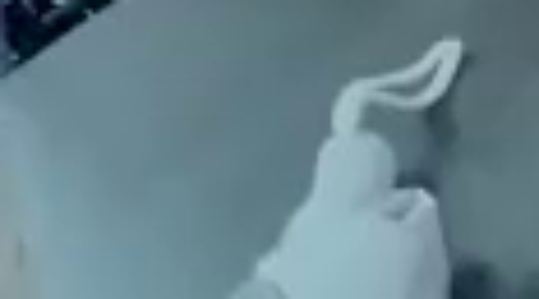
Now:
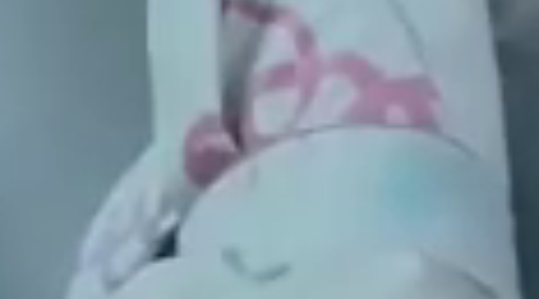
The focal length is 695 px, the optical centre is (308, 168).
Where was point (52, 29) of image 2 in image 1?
[191, 256]
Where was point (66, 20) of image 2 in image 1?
[201, 248]
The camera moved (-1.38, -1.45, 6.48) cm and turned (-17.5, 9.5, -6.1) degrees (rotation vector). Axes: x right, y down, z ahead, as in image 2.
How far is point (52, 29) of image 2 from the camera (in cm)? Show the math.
Match in image 1: (191, 256)
Lens distortion: too large to triangulate
Estimated depth: about 25.1 cm
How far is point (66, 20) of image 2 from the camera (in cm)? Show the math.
Match in image 1: (201, 248)
Lens distortion: too large to triangulate
Estimated depth: about 25.2 cm
